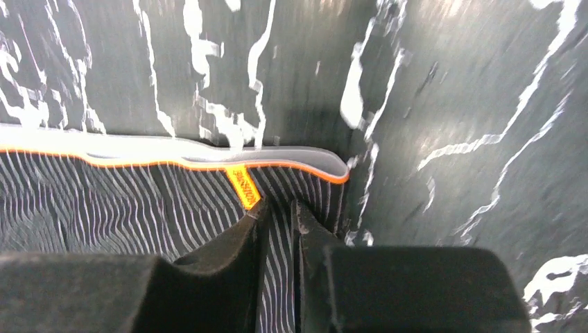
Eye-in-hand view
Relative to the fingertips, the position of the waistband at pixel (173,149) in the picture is higher.
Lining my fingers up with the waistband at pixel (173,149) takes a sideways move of 5.4 cm to the left.
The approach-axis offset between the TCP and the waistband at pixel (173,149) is 2.6 cm.
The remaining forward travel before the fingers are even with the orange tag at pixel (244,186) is 1.0 cm.
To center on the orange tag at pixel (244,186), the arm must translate left.
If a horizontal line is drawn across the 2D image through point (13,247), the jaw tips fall above it.
